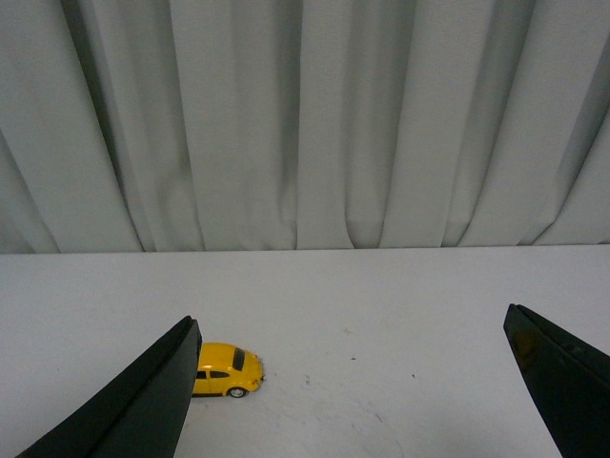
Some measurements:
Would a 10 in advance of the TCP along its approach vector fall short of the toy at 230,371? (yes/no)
no
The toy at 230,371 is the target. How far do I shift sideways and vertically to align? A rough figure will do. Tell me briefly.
Move 3 in to the left and 8 in down.
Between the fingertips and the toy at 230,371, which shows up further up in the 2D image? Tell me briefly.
In the 2D image, the fingertips appear further up.
